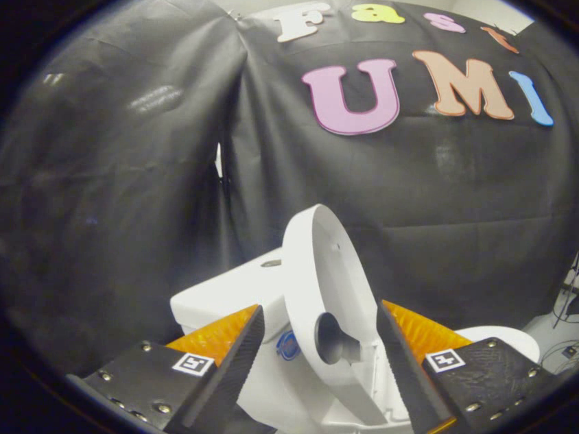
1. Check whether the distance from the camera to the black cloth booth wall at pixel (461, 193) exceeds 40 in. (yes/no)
No.
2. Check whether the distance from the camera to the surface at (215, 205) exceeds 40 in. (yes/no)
No.
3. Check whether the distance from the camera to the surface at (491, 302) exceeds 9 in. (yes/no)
Yes.
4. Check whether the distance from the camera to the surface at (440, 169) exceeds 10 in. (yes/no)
Yes.
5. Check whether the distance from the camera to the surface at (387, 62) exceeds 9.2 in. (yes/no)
Yes.
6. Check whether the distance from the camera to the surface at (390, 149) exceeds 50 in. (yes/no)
No.
